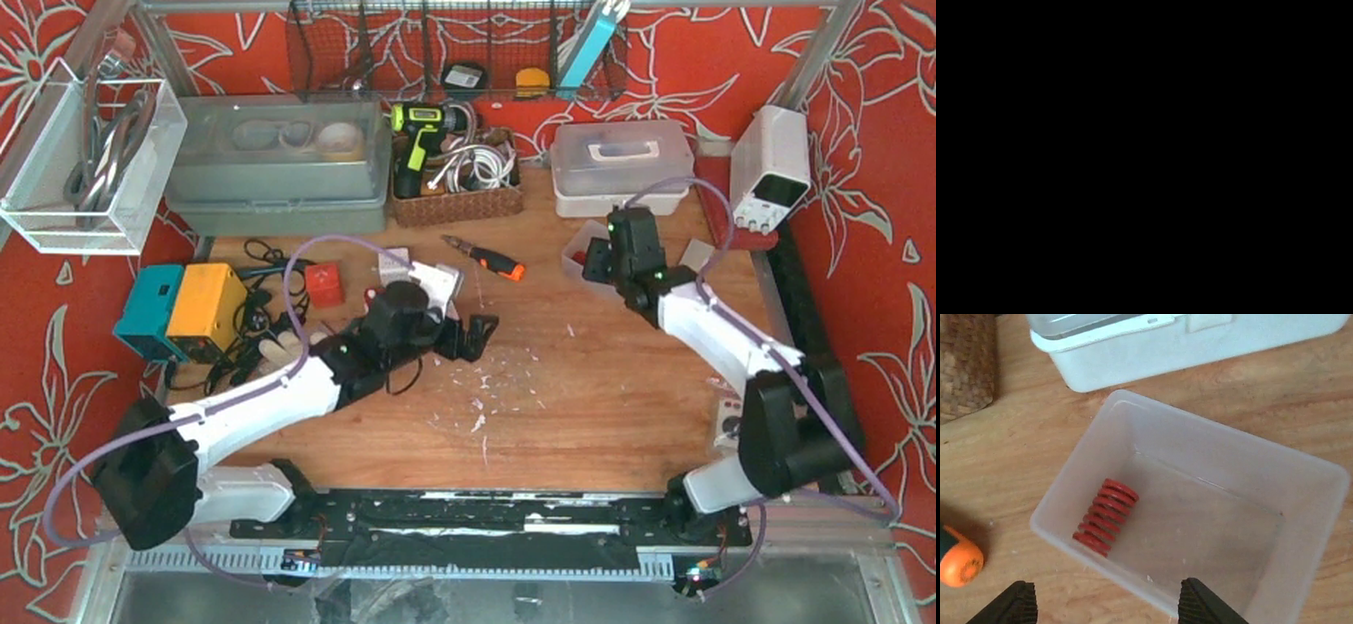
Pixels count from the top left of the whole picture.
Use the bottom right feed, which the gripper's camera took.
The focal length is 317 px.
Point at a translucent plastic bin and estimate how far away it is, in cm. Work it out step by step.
Position in the image: (1303, 537)
Edges: (1061, 471), (1318, 563)
Size in pixels = sqrt((1318 - 1061)^2 + (563 - 471)^2) = 273 px
True size ≈ 14.5 cm
Depth = focal length * true size / size in pixels = 317 * 14.5 / 273 = 16.8 cm
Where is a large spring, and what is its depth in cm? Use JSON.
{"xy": [1106, 517], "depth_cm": 23.1}
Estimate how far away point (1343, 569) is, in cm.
20.6
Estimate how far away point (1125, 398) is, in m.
0.209
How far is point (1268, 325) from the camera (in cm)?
24.8
